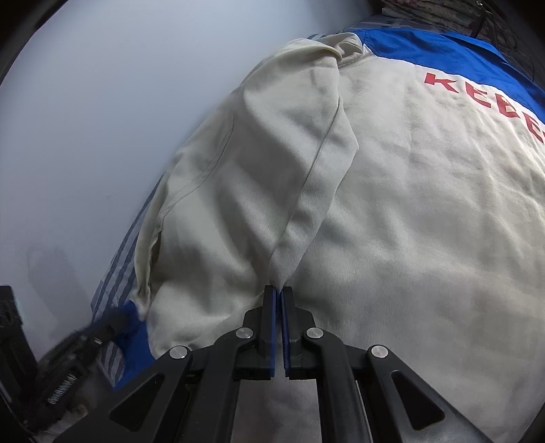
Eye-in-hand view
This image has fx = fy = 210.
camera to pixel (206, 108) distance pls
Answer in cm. 27.5 centimetres
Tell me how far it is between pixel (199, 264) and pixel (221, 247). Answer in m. 0.020 metres
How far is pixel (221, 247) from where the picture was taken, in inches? 5.2 inches
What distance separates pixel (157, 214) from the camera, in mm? 170 millimetres
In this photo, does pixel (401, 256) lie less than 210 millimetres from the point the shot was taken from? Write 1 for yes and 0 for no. 1
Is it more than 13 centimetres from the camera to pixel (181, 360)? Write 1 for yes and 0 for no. 0
